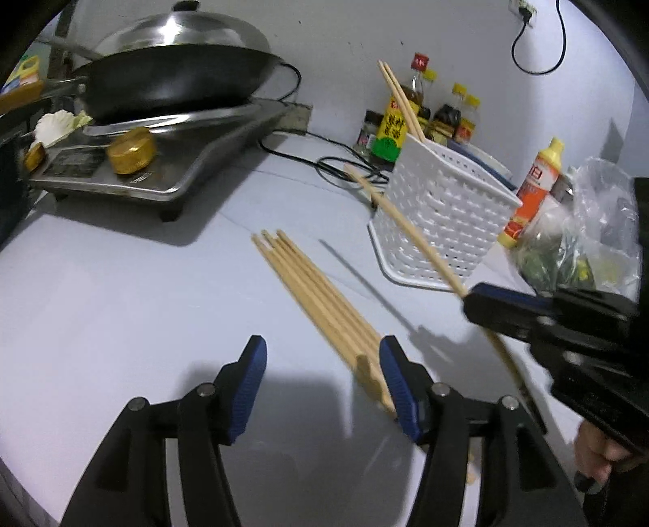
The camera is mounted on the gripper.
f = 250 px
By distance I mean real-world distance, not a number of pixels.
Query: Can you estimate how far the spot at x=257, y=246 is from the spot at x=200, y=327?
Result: About 3.6 inches
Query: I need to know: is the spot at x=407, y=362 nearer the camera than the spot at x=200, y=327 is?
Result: Yes
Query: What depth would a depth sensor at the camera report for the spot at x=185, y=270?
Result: About 6.8 inches
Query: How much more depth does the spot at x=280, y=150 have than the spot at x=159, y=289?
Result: About 9.9 inches
